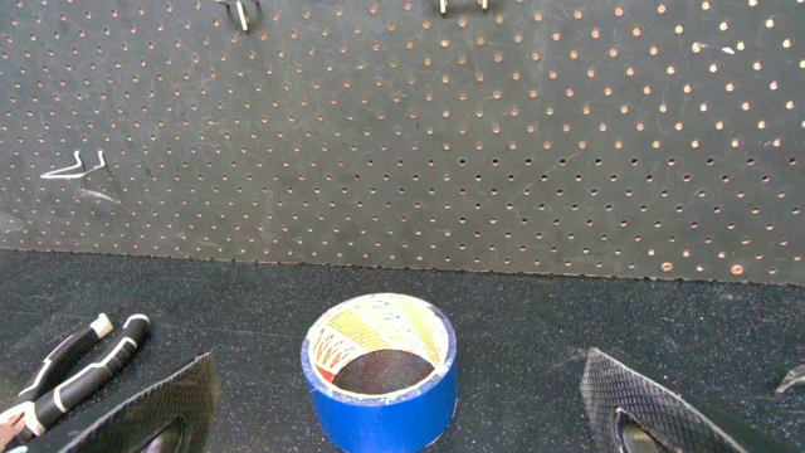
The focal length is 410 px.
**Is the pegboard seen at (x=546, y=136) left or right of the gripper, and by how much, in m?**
right by 0.106 m

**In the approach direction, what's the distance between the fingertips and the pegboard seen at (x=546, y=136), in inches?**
about 9.3 in

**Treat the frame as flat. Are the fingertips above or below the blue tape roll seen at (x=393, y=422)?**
above

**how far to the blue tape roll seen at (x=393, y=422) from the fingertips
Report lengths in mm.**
about 132 mm

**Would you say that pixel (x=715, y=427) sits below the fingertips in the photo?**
yes

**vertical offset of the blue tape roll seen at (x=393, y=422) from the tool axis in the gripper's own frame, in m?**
down by 0.114 m

